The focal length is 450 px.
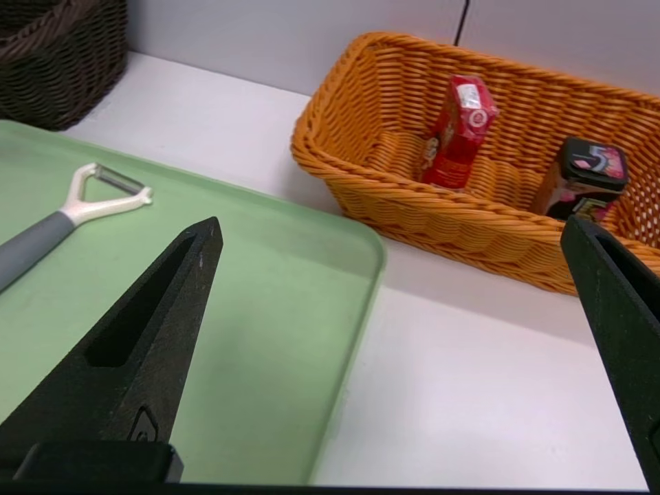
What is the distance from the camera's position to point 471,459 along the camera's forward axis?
0.258 m

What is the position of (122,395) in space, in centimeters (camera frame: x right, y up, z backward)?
(-3.4, -2.4, -7.4)

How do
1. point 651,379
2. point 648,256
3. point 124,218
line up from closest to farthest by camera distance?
point 651,379 → point 648,256 → point 124,218

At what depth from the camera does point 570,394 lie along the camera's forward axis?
29.0 cm

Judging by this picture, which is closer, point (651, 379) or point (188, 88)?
point (651, 379)

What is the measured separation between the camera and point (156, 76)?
0.485 meters

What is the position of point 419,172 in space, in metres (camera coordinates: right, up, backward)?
(0.080, 0.066, -0.397)

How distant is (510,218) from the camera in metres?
0.260

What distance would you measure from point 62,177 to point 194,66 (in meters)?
0.197

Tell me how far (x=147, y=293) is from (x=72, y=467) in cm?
4.2

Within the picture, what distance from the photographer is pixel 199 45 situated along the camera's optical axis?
477mm

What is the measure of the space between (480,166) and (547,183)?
0.095 m

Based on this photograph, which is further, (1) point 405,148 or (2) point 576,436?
(1) point 405,148

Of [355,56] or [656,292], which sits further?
[355,56]

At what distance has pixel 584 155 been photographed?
294 millimetres

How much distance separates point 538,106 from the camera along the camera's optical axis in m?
0.381

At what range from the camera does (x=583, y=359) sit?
0.308 meters

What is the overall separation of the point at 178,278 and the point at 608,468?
0.938 ft

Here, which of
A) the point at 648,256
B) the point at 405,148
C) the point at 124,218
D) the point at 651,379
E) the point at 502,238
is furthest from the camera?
the point at 405,148

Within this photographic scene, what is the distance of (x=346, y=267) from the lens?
33.9cm

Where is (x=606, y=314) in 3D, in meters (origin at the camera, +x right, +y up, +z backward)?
(0.062, -0.015, -0.097)

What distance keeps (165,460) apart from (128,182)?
0.351 meters

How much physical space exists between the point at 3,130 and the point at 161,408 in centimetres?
42.5
